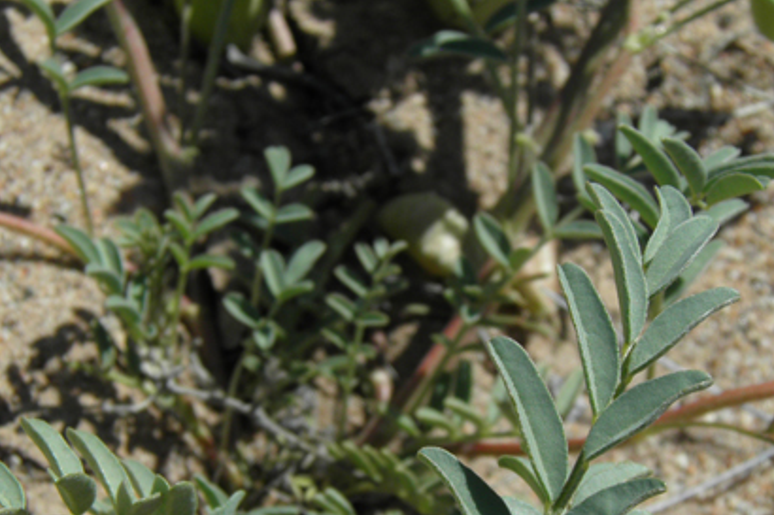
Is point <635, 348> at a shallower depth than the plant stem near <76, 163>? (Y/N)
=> Y
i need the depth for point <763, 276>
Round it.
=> 22 centimeters or so.
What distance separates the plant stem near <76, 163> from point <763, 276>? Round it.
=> They're about 10 centimeters apart.
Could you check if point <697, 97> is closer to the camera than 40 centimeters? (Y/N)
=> Y
